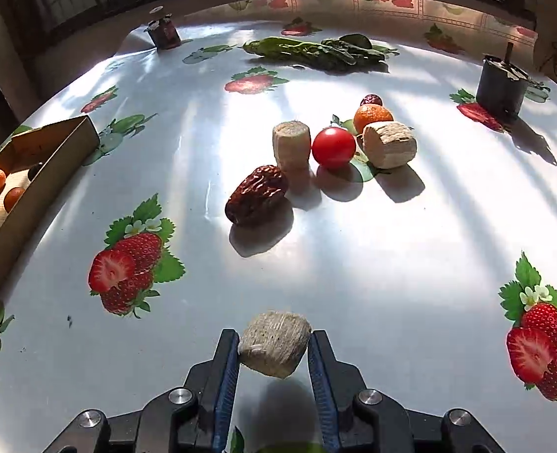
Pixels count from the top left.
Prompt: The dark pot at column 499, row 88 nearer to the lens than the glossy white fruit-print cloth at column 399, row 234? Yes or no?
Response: No.

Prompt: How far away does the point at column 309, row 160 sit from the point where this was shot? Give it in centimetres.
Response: Approximately 22.5 centimetres.

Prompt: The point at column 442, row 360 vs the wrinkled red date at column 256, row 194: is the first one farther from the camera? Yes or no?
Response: No.

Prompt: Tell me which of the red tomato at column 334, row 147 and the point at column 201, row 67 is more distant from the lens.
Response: The point at column 201, row 67.

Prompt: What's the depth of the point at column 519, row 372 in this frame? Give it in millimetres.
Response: Approximately 109 millimetres.

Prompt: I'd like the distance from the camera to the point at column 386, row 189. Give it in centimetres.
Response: Approximately 19.9 centimetres.

